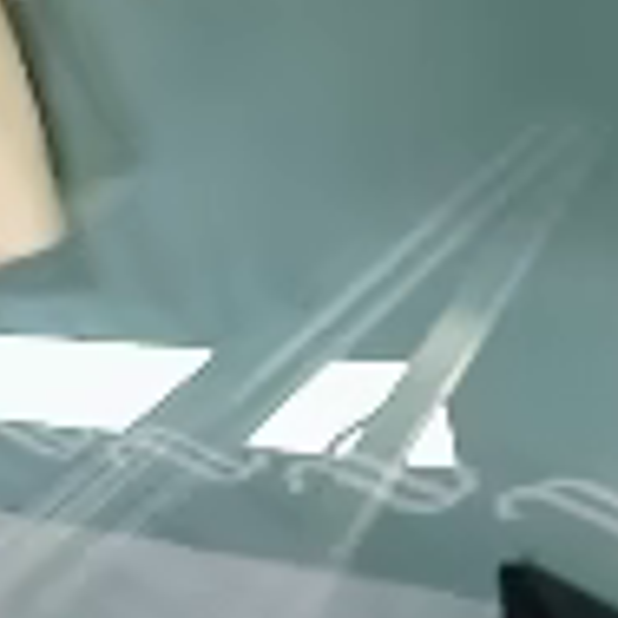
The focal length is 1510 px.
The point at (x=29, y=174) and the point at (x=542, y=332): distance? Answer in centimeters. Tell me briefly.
The distance separating the point at (x=29, y=174) and the point at (x=542, y=332) is roughly 8.3 cm.
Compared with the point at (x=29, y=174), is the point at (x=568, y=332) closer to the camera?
Yes.
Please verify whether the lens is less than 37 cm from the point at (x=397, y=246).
Yes.
